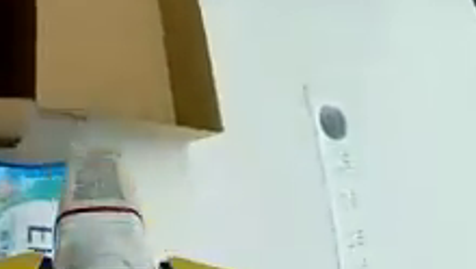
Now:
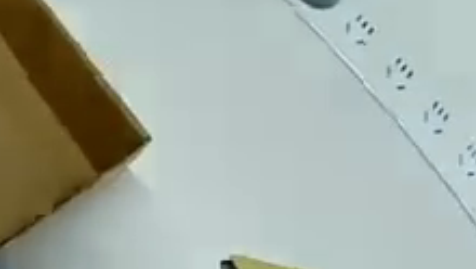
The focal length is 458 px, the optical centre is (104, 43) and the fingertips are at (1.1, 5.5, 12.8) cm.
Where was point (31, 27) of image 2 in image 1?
[189, 35]
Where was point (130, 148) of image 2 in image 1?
[206, 127]
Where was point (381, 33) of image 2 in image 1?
[353, 172]
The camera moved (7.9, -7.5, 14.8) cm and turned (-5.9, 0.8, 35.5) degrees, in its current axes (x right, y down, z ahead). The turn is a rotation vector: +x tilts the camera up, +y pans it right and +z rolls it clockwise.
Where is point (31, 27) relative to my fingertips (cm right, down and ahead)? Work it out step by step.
Match in image 1: (189, 35)
Lens distortion: small
Without the rotation = (189, 35) rotated by (5.9, -0.8, -35.5) degrees = (149, -56)
Parallax in x = 149 - 31 = 118 px
Pixels from centre = 149 - 104 = 45 px
Depth = (focal length × move right - pixels from centre × move ahead) / parallax = (458 × 7.9 - 45 × 14.8) / 118 = (3618.2 - 666) / 118 = 2952.2 / 118 = 25.0 cm
Right of the camera = (x - centre x) × depth / focal length = (31 - 104) × 25.0 / 458 = -4.0 cm
Down from the camera = (y - centre y) × depth / focal length = (27 - 43) × 25.0 / 458 = -0.9 cm
From the fingertips = (right, down, depth) - fingertips = (-4.0, -0.9, 25.0) - (1.1, 5.5, 12.8) = (-5.1, -6.4, 12.2) cm
Would closing now pinch that exact spot? no
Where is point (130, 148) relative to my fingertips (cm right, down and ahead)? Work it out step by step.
Match in image 1: (206, 127)
Lens distortion: small
Without the rotation = (206, 127) rotated by (5.9, -0.8, -35.5) degrees = (215, 10)
Parallax in y = 10 - 148 = -138 px
Pixels from centre = 10 - 43 = -33 px
Depth = (focal length × move down - pixels from centre × move ahead) / parallax = (458 × (-7.5) - (-33) × 14.8) / (-138) = (-3435 - (-488.4)) / (-138) = -2946.6 / (-138) = 21.4 cm
Right of the camera = (x - centre x) × depth / focal length = (130 - 104) × 21.4 / 458 = 1.2 cm
Down from the camera = (y - centre y) × depth / focal length = (148 - 43) × 21.4 / 458 = 4.9 cm
From the fingertips = (right, down, depth) - fingertips = (1.2, 4.9, 21.4) - (1.1, 5.5, 12.8) = (0.1, -0.6, 8.6) cm
Would closing now pinch that exact spot? no
